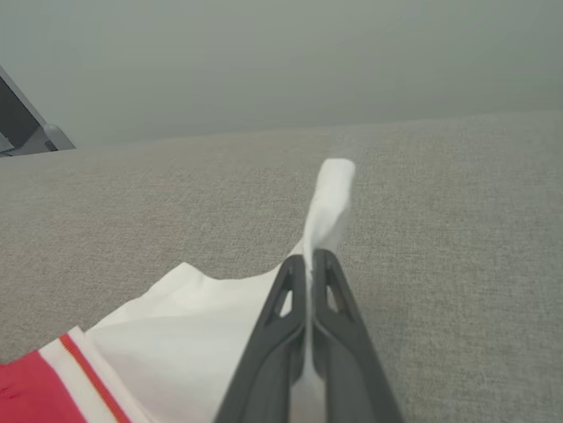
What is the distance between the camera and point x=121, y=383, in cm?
16.3 cm

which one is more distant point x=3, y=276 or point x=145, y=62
point x=145, y=62

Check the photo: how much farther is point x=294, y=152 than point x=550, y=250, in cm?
11.5 cm

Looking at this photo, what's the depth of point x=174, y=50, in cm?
62.0 cm

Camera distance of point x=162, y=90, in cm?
68.3 cm

